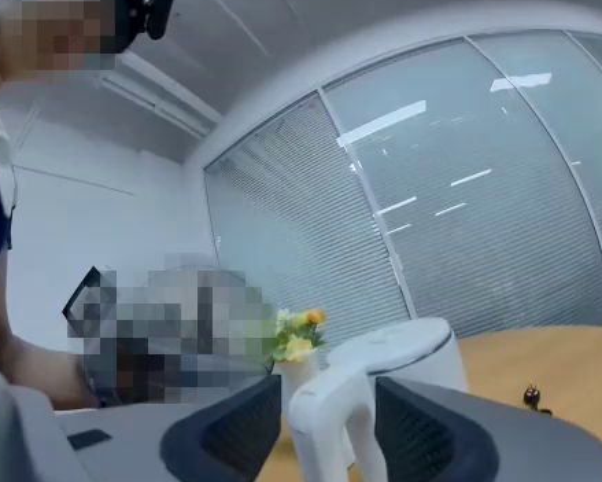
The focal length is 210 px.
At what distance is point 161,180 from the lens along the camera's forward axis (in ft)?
4.906

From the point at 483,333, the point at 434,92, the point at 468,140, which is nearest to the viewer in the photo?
the point at 483,333

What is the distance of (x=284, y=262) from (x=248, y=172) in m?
0.671

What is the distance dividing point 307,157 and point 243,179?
47.6 cm

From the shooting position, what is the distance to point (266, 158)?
131.5 centimetres

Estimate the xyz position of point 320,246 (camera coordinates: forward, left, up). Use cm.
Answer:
(107.1, -9.9, -2.8)

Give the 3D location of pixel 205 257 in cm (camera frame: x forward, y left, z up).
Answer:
(143.3, 68.5, -10.7)

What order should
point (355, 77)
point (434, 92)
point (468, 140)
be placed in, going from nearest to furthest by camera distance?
point (468, 140)
point (434, 92)
point (355, 77)

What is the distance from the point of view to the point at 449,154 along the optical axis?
0.823 m

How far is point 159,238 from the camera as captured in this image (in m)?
1.314

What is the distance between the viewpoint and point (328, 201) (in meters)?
1.082

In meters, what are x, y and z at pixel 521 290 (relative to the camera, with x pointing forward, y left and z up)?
(0.581, -0.947, -0.189)

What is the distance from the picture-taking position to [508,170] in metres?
0.672

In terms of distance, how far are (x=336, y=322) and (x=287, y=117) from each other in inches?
50.95

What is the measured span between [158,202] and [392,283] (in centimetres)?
164.4

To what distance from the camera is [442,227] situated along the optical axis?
31.71 inches

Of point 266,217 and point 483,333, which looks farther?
point 266,217

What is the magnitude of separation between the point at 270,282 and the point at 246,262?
219mm

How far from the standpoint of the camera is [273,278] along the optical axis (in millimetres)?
1173

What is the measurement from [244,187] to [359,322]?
1.089m

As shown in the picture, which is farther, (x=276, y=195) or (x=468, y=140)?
(x=276, y=195)

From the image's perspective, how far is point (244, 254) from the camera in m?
1.292

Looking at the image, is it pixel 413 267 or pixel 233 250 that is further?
pixel 233 250
